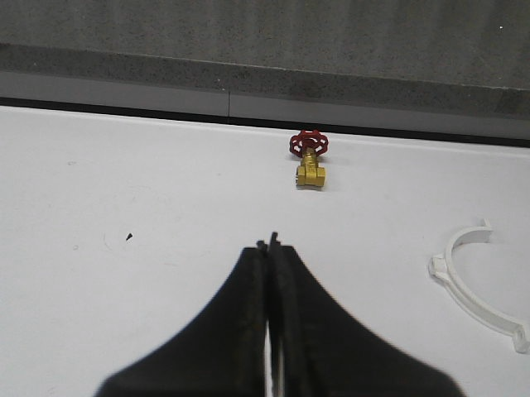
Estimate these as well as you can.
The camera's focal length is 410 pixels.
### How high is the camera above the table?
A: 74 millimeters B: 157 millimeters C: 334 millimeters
C

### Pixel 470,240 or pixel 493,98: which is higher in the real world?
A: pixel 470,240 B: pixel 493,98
B

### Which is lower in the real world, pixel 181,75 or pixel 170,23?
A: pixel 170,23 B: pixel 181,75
B

